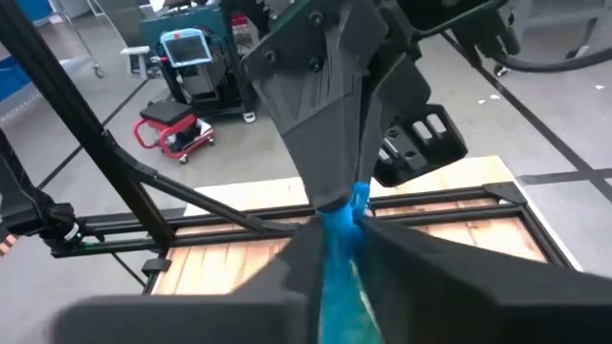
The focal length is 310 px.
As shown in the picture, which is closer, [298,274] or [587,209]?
[298,274]

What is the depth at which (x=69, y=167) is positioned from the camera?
2.469 m

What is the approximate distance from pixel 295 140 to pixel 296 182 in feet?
2.148

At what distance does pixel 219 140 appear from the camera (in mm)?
2375

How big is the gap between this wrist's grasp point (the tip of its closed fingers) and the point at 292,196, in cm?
62.5

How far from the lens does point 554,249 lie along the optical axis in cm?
52.5

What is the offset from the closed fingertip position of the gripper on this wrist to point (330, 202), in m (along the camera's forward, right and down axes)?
(-0.013, -0.003, -0.010)

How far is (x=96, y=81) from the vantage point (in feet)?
12.444

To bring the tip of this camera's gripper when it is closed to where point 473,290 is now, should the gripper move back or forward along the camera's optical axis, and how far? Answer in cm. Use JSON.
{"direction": "back", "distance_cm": 5.9}

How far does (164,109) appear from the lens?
220.1 cm

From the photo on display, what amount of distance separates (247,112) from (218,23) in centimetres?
69.9

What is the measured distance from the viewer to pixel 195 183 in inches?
79.63

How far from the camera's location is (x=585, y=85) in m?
2.376

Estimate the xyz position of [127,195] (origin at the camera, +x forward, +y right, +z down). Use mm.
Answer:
(570, -333, 40)

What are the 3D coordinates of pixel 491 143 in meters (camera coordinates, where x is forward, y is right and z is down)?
(1.993, 1.200, -0.194)

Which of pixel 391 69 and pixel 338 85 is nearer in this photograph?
pixel 338 85

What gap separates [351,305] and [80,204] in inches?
100.37

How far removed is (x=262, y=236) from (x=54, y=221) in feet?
1.448

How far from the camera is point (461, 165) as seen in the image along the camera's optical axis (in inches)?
28.70

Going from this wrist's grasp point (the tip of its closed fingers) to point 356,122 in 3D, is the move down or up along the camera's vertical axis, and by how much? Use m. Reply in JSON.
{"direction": "up", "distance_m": 0.036}

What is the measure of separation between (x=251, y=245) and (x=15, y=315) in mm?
1658

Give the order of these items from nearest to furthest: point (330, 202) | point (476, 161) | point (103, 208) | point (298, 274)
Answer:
point (298, 274)
point (330, 202)
point (476, 161)
point (103, 208)

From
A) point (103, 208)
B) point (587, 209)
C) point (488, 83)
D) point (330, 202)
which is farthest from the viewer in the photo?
point (488, 83)

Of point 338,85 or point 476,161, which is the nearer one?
point 338,85

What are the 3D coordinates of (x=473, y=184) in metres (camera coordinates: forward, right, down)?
(0.675, 0.366, 0.025)

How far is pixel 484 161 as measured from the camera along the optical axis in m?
0.723

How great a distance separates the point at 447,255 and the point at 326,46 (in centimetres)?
8.8
